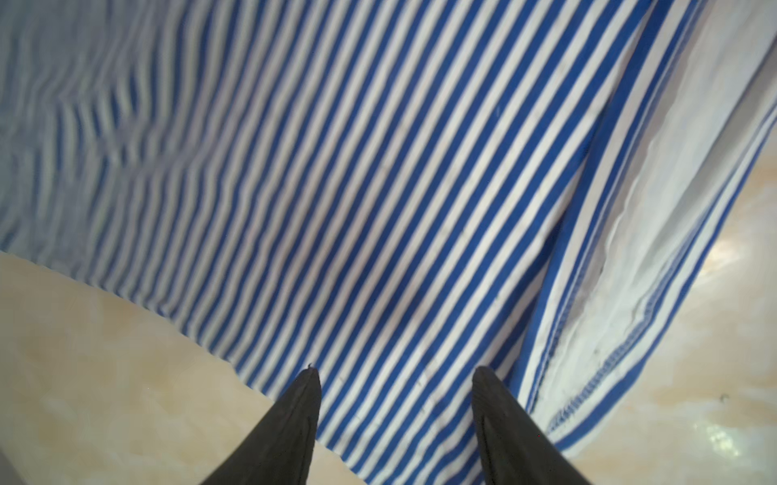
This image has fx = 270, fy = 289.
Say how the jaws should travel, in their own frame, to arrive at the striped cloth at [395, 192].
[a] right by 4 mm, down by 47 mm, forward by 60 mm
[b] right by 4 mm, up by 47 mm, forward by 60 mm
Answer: [b]
